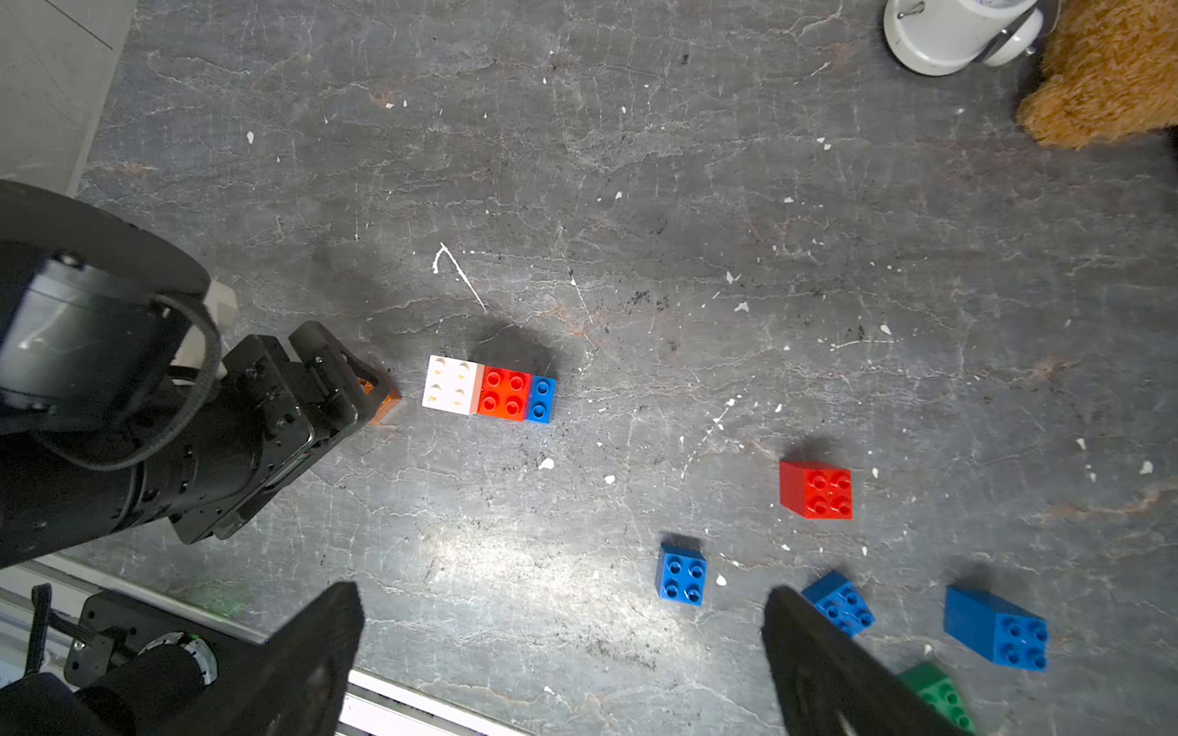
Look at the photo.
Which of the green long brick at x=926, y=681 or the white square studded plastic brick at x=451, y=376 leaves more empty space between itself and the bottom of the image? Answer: the white square studded plastic brick
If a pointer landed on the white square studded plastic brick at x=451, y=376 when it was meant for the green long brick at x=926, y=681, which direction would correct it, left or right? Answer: right
